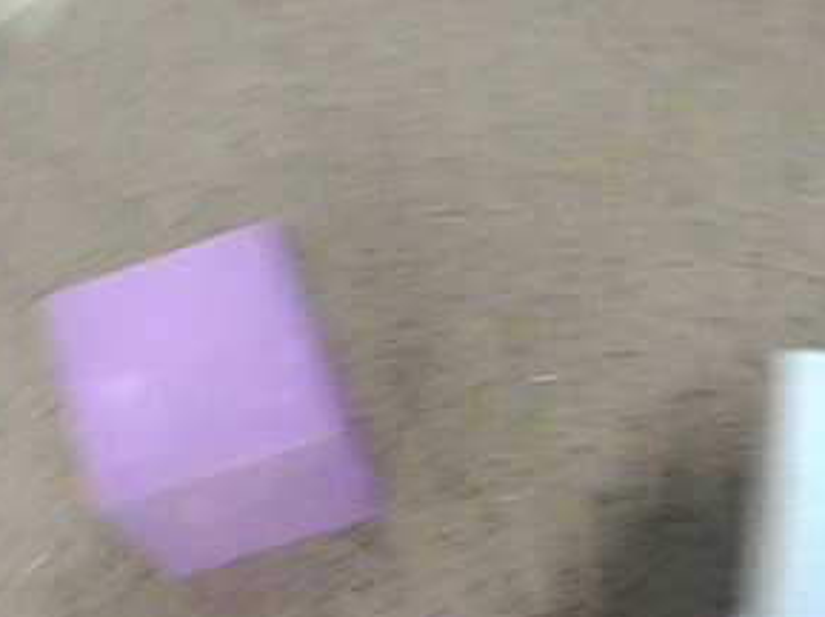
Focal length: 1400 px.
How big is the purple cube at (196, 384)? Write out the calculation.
True span ≈ 7.8 cm
Endpoints: (154, 261), (255, 553)
Span in the image = √((255 − 154)² + (553 − 261)²) = 309 px
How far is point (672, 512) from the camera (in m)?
0.345
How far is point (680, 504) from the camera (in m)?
0.346
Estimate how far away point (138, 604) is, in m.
0.367
